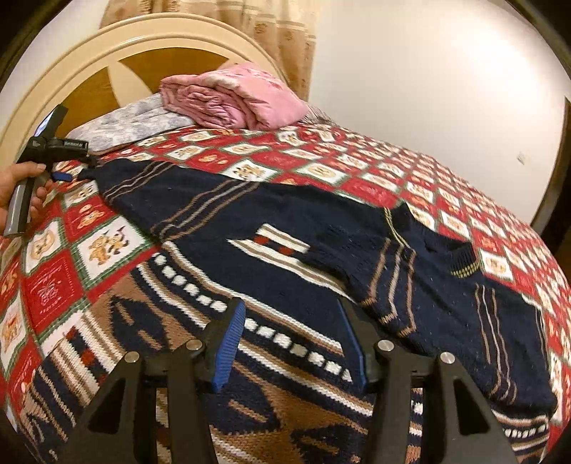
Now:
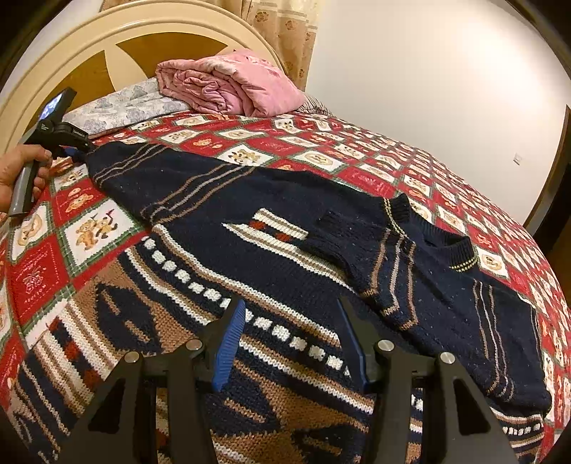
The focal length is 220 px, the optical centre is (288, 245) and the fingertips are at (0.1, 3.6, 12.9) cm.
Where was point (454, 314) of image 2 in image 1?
[454, 319]
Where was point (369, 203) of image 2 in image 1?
[370, 215]
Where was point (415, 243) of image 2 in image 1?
[415, 251]
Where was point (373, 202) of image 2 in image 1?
[374, 213]
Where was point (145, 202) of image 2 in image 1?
[155, 219]
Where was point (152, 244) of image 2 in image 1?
[163, 260]
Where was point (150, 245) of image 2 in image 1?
[160, 261]
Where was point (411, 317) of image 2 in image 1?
[409, 324]
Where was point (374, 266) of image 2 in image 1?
[374, 276]
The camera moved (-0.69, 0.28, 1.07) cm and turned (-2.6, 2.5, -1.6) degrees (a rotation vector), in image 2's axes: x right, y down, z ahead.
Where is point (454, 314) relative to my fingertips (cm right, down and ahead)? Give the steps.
Match in image 1: (454, 319)
Lens distortion: noticeable, but triangulation still works here
Without the rotation = (454, 319) rotated by (2.6, -2.5, 1.6) degrees = (435, 310)
Shift in x = 435 - 454 = -19 px
Pixels from centre = 435 - 288 = 147 px
Depth = (focal length * move right - pixels from centre * move ahead) / shift = (220 * (-0.69) - 147 * 1.07) / (-19) = (-151.8 - 157.29) / (-19) = -309.09 / (-19) = 16.3 cm
Right of the camera ≈ 16.4 cm
Down from the camera ≈ 6.8 cm
From the fingertips = (right, down, depth) - fingertips = (16.4, 6.8, 16.3) - (0.1, 3.6, 12.9) = (16.3, 3.2, 3.4) cm
Is that point where the fingertips would close? no
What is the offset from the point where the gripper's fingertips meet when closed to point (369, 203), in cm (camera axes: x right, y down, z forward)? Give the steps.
Match in image 1: (370, 215)
Lens distortion: small
Without the rotation = (370, 215) rotated by (2.6, -2.5, 1.6) degrees = (361, 207)
Shift in x = 361 - 369 = -8 px, too small to triangulate
Depth ≈ 26.1 cm
Right of the camera ≈ 10.2 cm
Down from the camera ≈ -5.3 cm
From the fingertips = (right, down, depth) - fingertips = (10.2, -5.3, 26.1) - (0.1, 3.6, 12.9) = (10.1, -8.9, 13.2) cm
Is that point where the fingertips would close? no
